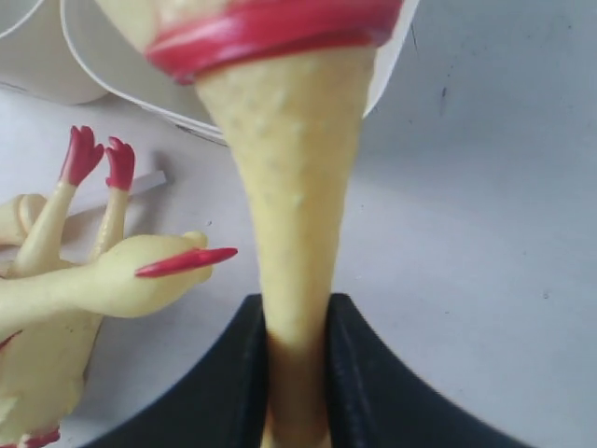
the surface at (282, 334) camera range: 9.9 cm
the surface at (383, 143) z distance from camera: 37.6 cm
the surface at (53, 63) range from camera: 28.6 cm
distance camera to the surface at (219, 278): 37.0 cm
